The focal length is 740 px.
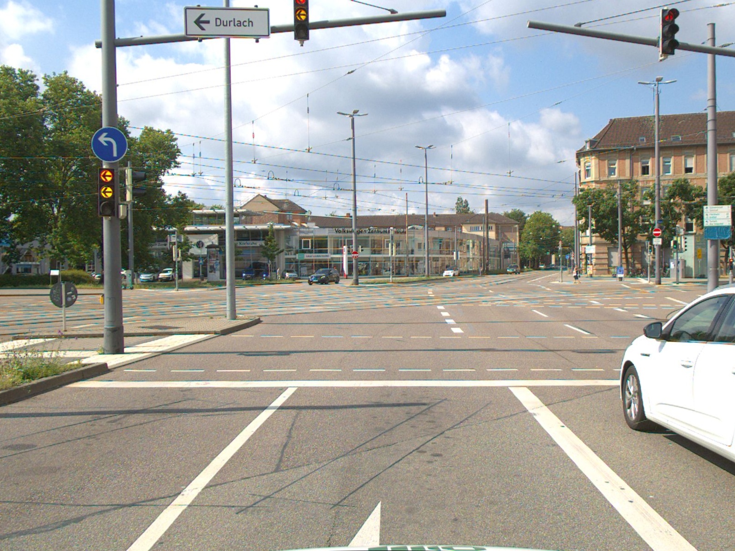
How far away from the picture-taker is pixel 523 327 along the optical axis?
790 inches

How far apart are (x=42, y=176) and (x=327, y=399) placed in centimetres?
6498

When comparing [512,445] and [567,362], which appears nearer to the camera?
[512,445]

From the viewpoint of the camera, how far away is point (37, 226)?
229 feet

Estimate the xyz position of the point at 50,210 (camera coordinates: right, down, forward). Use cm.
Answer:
(-3202, -623, 7578)

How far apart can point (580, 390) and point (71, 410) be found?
6223 mm

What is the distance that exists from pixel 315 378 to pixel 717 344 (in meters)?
6.02

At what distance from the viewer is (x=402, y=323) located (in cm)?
2160

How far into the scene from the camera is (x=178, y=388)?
9.67 metres

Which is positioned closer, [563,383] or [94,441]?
[94,441]

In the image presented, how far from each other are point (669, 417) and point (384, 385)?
13.8ft

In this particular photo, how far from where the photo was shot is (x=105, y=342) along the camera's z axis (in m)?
16.0

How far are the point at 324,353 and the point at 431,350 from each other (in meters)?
2.16

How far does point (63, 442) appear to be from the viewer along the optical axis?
6.55 meters

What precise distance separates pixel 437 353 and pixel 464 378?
10.8ft

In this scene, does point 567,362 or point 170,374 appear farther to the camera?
point 567,362

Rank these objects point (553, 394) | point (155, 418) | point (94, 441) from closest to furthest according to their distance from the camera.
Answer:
1. point (94, 441)
2. point (155, 418)
3. point (553, 394)

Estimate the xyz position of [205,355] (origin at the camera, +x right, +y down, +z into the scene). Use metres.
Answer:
(-2.90, 1.37, 13.39)

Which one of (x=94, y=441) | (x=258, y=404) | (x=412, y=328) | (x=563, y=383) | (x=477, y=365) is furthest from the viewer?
(x=412, y=328)

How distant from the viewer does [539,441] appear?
6829 millimetres

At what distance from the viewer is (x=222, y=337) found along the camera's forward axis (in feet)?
55.2

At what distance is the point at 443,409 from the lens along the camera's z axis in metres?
8.37

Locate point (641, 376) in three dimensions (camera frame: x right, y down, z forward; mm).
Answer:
(2717, 957, 7296)
